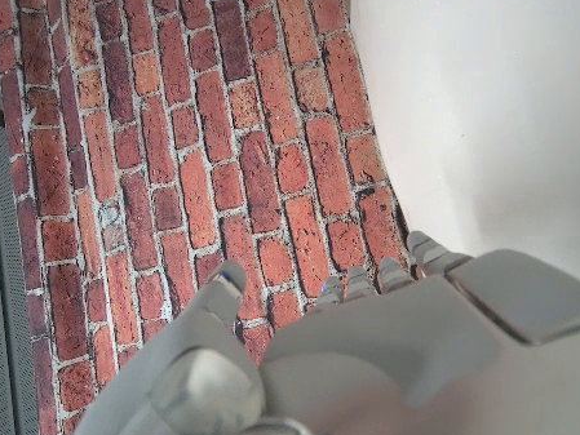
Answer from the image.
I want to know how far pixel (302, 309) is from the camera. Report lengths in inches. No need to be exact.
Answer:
Looks like 21 inches.
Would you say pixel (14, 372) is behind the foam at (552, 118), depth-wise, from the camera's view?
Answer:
yes
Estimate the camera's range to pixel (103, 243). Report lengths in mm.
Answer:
Maybe 649 millimeters.
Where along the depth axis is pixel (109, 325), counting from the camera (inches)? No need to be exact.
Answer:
I'd say 25 inches.
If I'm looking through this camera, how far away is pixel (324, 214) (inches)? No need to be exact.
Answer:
It's roughly 21 inches from the lens.
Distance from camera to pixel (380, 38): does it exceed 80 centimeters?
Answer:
no
